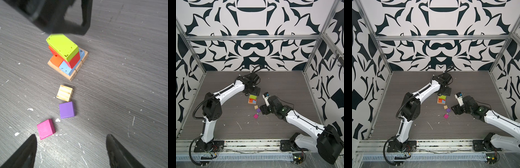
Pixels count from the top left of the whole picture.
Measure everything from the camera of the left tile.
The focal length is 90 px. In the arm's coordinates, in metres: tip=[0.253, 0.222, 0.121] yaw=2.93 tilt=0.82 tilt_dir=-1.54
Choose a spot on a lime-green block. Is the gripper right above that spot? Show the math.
Lime-green block: at (62, 47)
Going straight down, the gripper lands at: (84, 127)
Error right in the image ~ -0.024 m
Error up in the image ~ 0.131 m
Image right, in the arm's axes = (cos(yaw), sin(yaw)) = (cos(2.93), sin(2.93)) = (-0.978, 0.210)
Image up, in the arm's axes = (-sin(yaw), cos(yaw)) = (-0.210, -0.978)
Move = error right * image right + error up * image up = -0.024 * (-0.978, 0.210) + 0.131 * (-0.210, -0.978) = (-0.004, -0.133) m
New position = tip + move = (0.253, 0.222) + (-0.004, -0.133) = (0.249, 0.089) m
Length of the move = sqrt((-0.004)**2 + (-0.133)**2) = 0.133 m
Lined up (within 0.02 m)? 0.133 >= 0.02, so no
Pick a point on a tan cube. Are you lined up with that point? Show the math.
Tan cube: at (65, 93)
Going straight down, the gripper lands at: (84, 127)
Error right in the image ~ -0.038 m
Error up in the image ~ 0.068 m
Image right, in the arm's axes = (cos(yaw), sin(yaw)) = (cos(2.93), sin(2.93)) = (-0.978, 0.210)
Image up, in the arm's axes = (-sin(yaw), cos(yaw)) = (-0.210, -0.978)
Move = error right * image right + error up * image up = -0.038 * (-0.978, 0.210) + 0.068 * (-0.210, -0.978) = (0.023, -0.074) m
New position = tip + move = (0.253, 0.222) + (0.023, -0.074) = (0.276, 0.148) m
Length of the move = sqrt(0.023**2 + (-0.074)**2) = 0.077 m
Lined up (within 0.02 m)? 0.077 >= 0.02, so no
